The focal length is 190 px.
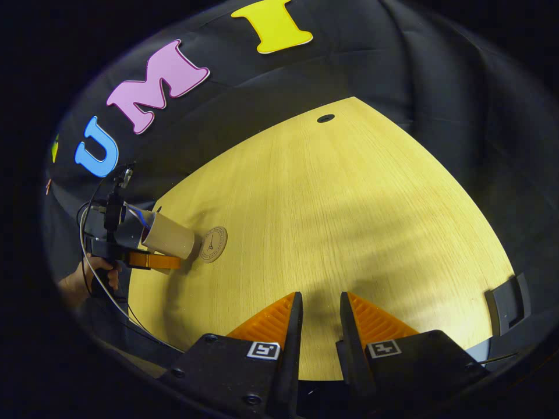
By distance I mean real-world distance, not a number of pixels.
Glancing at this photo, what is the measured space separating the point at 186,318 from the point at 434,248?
1.497 ft

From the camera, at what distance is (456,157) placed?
1.065ft

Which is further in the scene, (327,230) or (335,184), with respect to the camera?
(335,184)

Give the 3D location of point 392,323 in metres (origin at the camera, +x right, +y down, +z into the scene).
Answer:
(0.063, 0.077, 0.076)

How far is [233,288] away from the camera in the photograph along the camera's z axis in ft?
0.922

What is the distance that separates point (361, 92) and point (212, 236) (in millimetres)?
640

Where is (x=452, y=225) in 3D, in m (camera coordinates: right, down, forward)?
(0.195, 0.020, 0.146)

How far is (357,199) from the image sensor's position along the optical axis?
0.251 metres

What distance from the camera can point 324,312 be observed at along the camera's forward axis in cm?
18.3

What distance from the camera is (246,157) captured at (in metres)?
0.554

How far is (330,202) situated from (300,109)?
0.469m

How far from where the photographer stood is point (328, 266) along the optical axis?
0.217 m

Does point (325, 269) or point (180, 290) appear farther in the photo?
point (180, 290)

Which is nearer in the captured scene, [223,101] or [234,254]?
[234,254]

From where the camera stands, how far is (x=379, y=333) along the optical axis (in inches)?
2.76

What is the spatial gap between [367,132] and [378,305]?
0.360 metres

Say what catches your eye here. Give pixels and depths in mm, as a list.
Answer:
- cup (168, 235): 332 mm
- round coaster (213, 244): 379 mm

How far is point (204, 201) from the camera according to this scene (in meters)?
0.529
